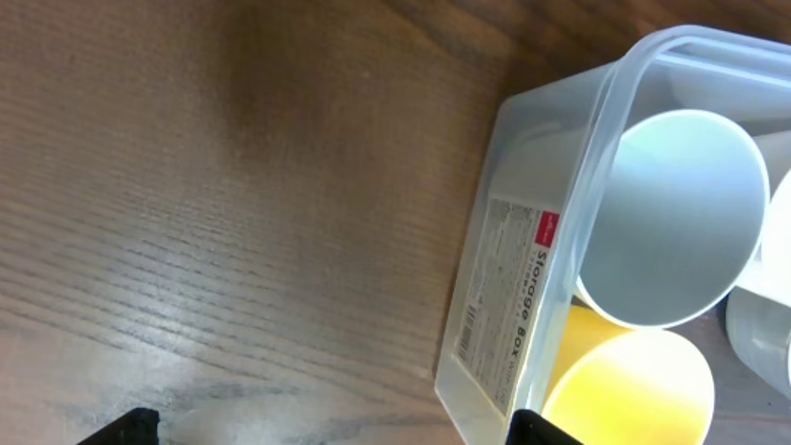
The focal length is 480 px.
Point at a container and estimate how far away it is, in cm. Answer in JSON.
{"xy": [702, 68], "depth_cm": 15.0}
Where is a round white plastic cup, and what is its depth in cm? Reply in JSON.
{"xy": [675, 232], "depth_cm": 19.8}
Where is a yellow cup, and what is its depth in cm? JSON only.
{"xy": [629, 395], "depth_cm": 20.3}
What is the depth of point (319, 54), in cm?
21.8
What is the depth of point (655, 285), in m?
0.193
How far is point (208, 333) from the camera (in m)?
0.241
